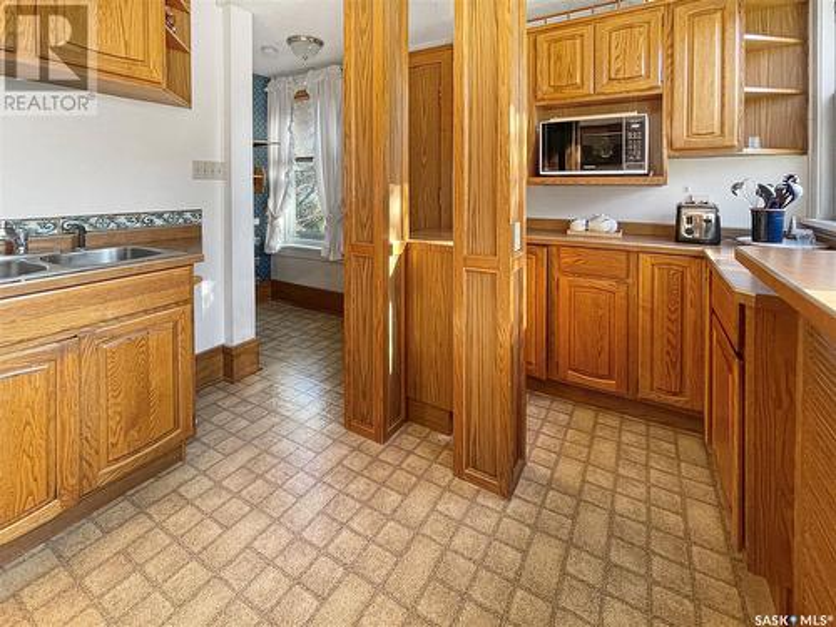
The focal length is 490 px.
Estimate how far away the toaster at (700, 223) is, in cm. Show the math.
Endpoints: (675, 223), (720, 223)
True span ≈ 25.1 cm
Apparent span = 720 − 675 = 45 px
Depth = focal length × true span ÷ apparent span = 490 × 25.1 ÷ 45 = 273.3 cm
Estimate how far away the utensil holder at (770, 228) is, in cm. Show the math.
Endpoints: (767, 208), (767, 243)
True span ≈ 16.9 cm
Apparent span = 243 − 208 = 35 px
Depth = focal length × true span ÷ apparent span = 490 × 16.9 ÷ 35 = 236.6 cm
